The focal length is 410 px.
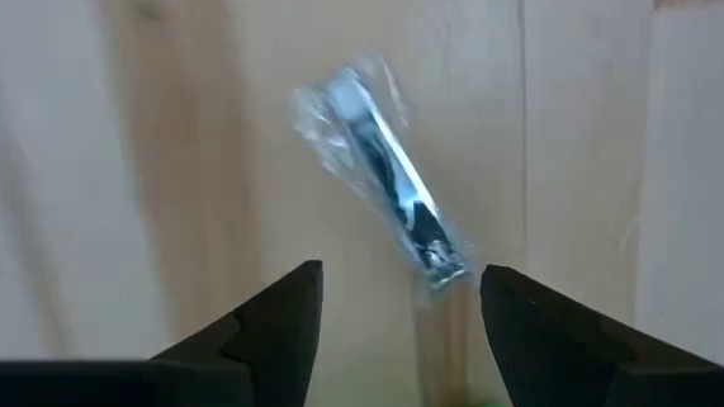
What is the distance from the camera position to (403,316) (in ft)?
0.506

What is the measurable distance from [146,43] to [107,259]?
74mm

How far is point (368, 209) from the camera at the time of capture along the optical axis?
145 mm

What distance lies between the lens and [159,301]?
148mm

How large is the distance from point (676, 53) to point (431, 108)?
0.086 m

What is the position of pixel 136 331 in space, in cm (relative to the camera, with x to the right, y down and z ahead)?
(-8.3, 4.7, 15.0)

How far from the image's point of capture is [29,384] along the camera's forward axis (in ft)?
0.116

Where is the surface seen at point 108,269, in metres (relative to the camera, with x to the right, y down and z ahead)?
(-0.089, 0.023, 0.144)

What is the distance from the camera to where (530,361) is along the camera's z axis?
0.261ft

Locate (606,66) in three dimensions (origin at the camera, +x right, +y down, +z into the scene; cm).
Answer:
(8.3, -4.6, 13.9)

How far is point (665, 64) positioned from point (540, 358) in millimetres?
122

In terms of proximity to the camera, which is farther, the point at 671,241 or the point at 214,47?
the point at 671,241

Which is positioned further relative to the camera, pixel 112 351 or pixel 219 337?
pixel 112 351

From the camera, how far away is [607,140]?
0.144m

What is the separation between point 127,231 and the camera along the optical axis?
142 mm

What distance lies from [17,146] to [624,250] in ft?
0.707

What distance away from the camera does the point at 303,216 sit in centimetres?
14.4

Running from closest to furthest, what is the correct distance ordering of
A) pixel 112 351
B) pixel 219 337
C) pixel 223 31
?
1. pixel 219 337
2. pixel 223 31
3. pixel 112 351

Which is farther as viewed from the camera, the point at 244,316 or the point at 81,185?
the point at 81,185

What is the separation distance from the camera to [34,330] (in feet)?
0.483

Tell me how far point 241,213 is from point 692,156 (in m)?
0.163

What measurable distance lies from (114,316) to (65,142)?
0.206ft

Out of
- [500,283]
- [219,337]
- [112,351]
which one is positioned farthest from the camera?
[112,351]
